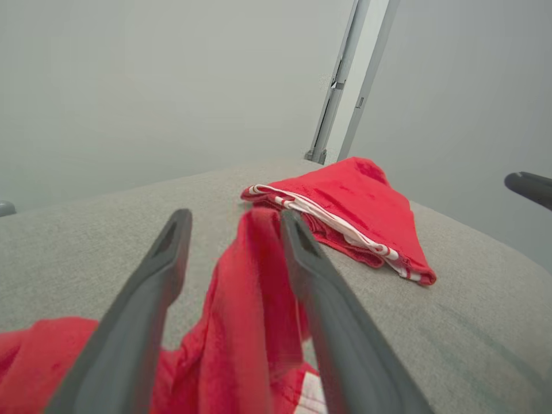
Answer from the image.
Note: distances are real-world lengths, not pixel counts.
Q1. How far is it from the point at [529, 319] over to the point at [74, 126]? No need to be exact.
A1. About 69 cm

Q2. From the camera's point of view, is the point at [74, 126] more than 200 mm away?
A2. Yes

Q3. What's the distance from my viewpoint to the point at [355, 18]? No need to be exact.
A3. About 92 cm

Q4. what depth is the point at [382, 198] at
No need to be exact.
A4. About 38 cm

